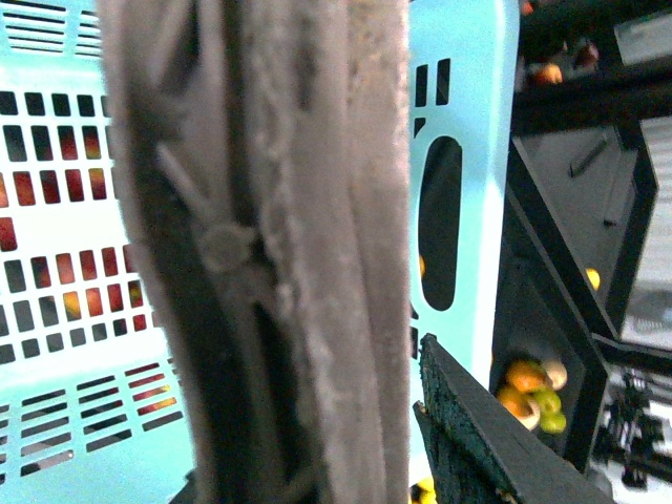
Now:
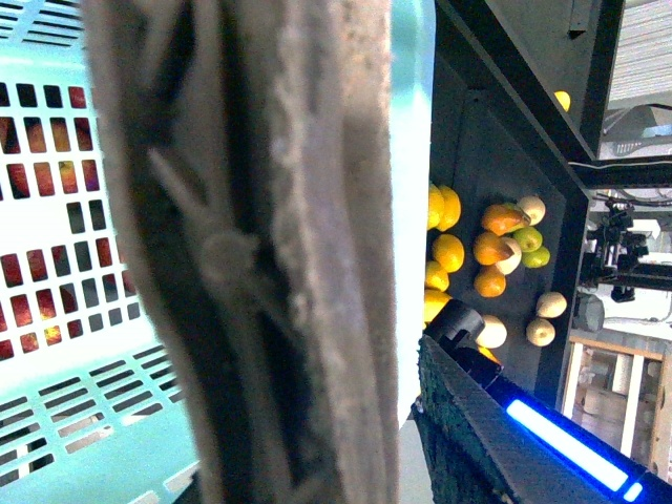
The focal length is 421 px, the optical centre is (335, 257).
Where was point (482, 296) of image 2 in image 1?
hidden
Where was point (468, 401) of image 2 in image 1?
on the gripper
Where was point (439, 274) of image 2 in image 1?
hidden
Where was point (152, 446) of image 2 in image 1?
out of view
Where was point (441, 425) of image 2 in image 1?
on the gripper
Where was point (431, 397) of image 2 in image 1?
on the gripper
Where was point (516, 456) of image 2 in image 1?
on the gripper
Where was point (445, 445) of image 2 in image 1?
on the gripper
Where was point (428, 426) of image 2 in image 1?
on the gripper
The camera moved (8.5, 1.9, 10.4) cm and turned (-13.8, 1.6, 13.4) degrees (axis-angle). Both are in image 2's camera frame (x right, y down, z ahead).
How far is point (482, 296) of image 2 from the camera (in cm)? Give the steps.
Match in image 1: hidden, so can't triangulate
Depth by eye ≈ 100.9 cm
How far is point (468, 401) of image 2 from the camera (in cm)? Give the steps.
Match in image 1: it moves with the camera, so can't triangulate
Depth by eye ≈ 7.6 cm
